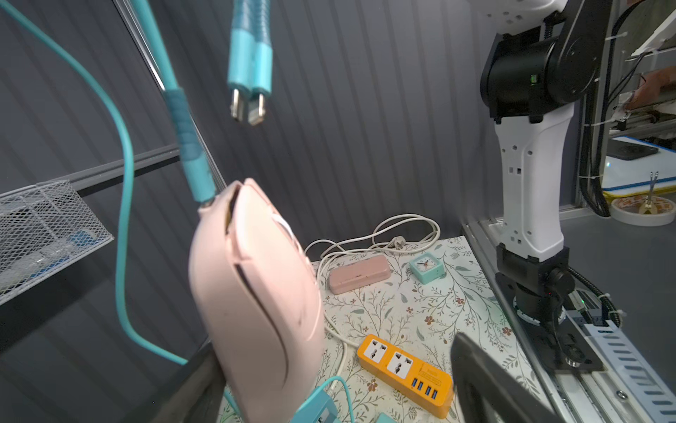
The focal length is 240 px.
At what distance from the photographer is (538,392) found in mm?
335

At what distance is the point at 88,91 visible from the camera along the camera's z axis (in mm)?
513

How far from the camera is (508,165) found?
313 millimetres

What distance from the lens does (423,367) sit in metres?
0.380

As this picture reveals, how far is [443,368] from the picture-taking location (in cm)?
39.8

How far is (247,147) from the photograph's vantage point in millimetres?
732

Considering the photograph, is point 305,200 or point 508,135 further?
point 305,200

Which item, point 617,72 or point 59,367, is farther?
point 617,72

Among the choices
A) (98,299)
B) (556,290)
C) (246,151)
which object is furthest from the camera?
(246,151)

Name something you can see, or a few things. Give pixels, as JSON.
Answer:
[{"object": "pink wireless mouse", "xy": [255, 300]}, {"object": "teal cable", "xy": [183, 121]}]

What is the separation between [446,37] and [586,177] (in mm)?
456

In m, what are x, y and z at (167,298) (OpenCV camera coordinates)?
(-0.428, 0.205, 0.595)

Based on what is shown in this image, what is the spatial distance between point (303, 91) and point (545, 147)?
54.0 centimetres

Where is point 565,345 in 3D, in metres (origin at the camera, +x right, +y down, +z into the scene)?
(0.345, 0.191, 0.358)

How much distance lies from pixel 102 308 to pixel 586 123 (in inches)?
42.82

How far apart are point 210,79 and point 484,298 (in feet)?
2.803

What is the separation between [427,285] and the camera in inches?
21.97

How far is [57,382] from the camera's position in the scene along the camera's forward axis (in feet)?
1.315
